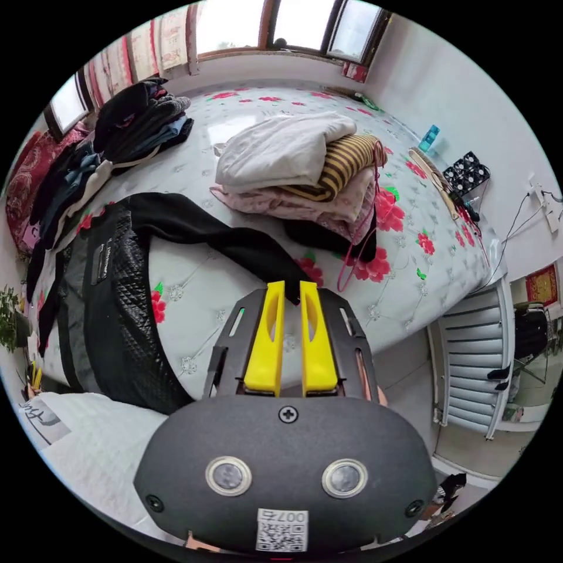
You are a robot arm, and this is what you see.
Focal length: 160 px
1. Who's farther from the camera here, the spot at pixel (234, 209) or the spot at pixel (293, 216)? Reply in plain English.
The spot at pixel (234, 209), it's more distant.
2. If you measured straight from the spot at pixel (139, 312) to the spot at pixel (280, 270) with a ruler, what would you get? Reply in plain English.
Roughly 33.9 centimetres.
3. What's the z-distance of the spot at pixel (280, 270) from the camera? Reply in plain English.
The spot at pixel (280, 270) sits about 34.0 centimetres away.
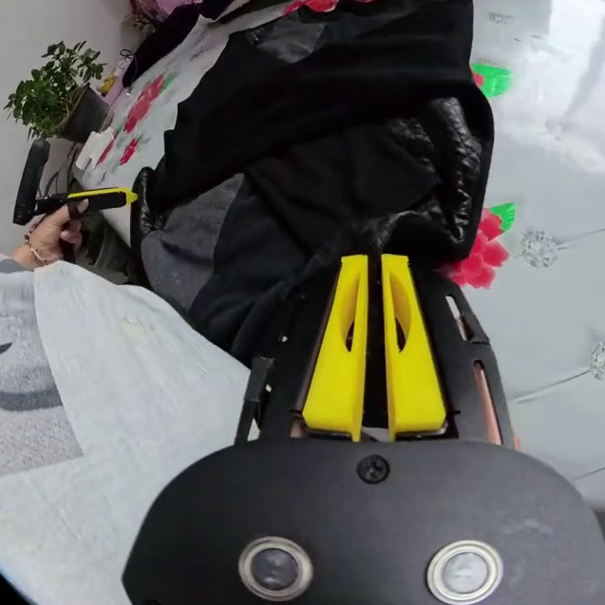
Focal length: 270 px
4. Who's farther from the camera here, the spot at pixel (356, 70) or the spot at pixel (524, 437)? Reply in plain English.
The spot at pixel (356, 70), it's more distant.
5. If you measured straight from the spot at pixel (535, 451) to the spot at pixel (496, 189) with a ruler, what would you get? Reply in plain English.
Roughly 27.1 centimetres.
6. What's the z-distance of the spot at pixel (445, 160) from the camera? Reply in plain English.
The spot at pixel (445, 160) sits about 20.9 centimetres away.
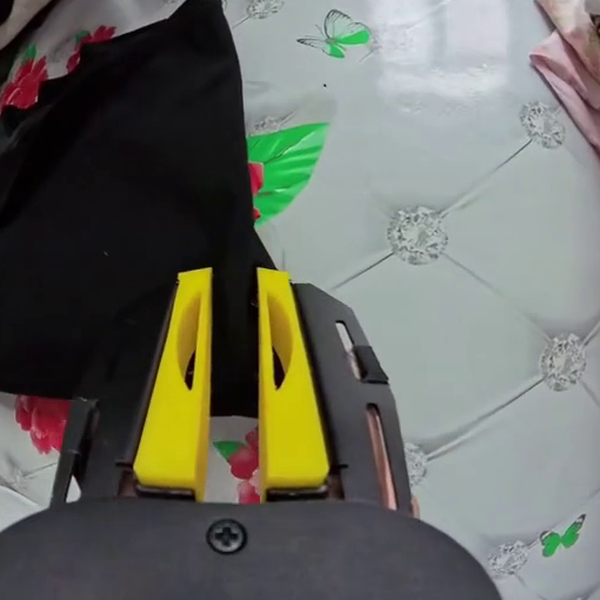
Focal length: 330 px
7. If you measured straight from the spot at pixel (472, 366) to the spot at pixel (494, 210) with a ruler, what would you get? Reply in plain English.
Roughly 10.0 centimetres.
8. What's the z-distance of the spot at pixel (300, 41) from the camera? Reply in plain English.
The spot at pixel (300, 41) sits about 23.2 centimetres away.
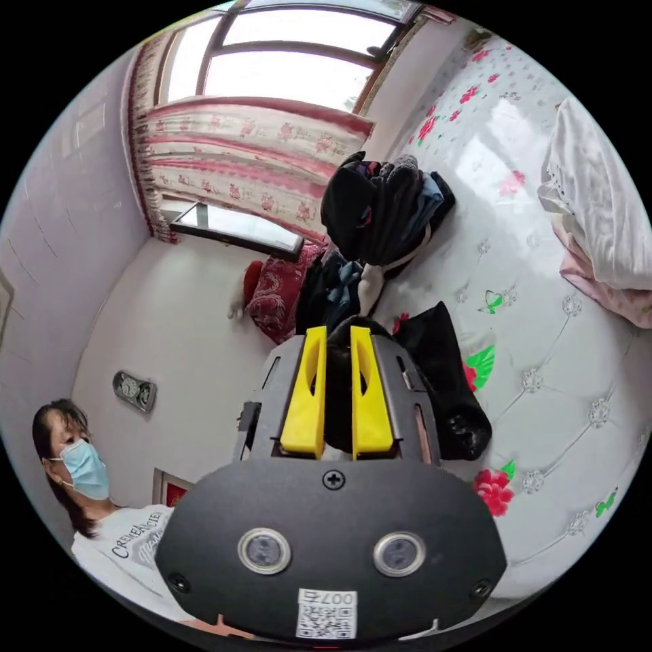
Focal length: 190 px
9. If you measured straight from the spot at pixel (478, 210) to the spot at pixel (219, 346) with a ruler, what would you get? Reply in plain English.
Roughly 214.9 centimetres.
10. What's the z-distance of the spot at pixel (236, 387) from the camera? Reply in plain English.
The spot at pixel (236, 387) sits about 173.9 centimetres away.
